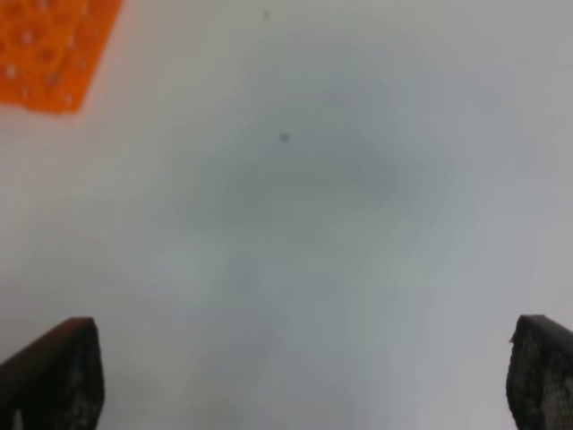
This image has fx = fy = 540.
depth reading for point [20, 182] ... 15.8 inches
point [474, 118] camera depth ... 17.0 inches
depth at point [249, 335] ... 13.8 inches
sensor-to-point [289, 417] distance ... 12.9 inches
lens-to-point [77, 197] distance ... 15.6 inches
